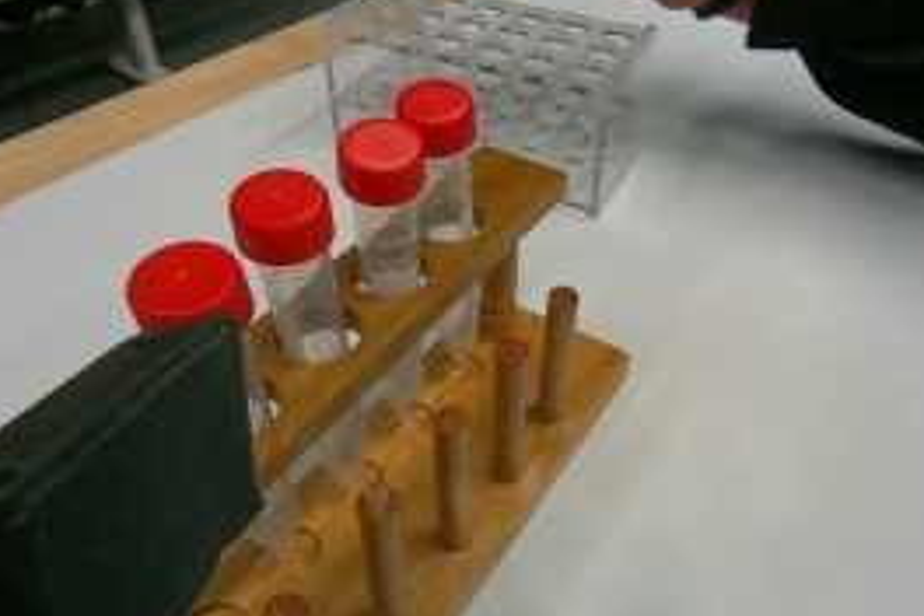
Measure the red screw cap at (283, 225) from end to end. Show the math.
Actual size ≈ 2.2 cm
Opposite edges: (270, 170), (293, 265)
Apparent size = √((293 - 270)² + (265 - 170)²) = 98 px
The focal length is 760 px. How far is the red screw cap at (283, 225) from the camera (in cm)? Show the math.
Distance from the camera = focal length · actual size / apparent size = 760 · 2.2 / 98 = 17.1 cm
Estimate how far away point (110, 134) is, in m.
0.464
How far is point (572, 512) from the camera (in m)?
0.261
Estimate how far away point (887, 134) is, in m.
0.471
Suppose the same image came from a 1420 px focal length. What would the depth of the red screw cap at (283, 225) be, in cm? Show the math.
Distance from the camera = focal length · actual size / apparent size = 1420 · 2.2 / 98 = 31.9 cm
